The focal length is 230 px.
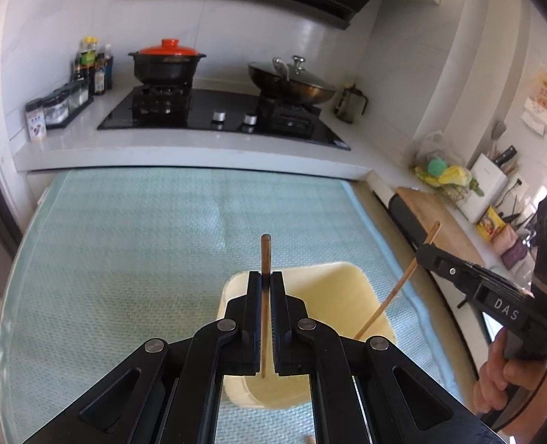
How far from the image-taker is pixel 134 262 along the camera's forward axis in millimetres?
307

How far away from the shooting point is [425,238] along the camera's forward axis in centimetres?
47.7

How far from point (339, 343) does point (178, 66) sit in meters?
0.720

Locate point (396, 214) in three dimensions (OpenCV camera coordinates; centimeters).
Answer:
(32.9, -1.9, 56.5)

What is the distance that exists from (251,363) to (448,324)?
54.6 cm

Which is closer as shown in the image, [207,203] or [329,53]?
[207,203]

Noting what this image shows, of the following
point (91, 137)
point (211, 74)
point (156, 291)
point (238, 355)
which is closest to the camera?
point (238, 355)

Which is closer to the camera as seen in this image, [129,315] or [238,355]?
[238,355]

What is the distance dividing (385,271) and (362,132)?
2.449 ft

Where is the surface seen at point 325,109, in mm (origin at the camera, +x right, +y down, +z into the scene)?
(266, -562, 1056)

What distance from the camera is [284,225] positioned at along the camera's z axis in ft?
1.514

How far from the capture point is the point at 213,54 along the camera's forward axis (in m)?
0.761

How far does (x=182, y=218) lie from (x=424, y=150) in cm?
83.8

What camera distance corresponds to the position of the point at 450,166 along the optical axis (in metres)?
0.624

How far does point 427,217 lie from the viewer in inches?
19.99

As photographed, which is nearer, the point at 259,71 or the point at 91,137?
the point at 91,137

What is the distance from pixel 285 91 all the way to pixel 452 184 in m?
0.666

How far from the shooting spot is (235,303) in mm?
94

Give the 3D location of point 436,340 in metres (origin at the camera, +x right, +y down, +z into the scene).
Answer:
(0.335, 0.241, 0.342)

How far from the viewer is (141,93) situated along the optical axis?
0.532 meters

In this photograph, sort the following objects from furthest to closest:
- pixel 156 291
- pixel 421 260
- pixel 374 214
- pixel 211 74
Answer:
1. pixel 211 74
2. pixel 374 214
3. pixel 156 291
4. pixel 421 260

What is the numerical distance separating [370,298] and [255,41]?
1.009 metres

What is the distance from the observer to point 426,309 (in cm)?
39.1
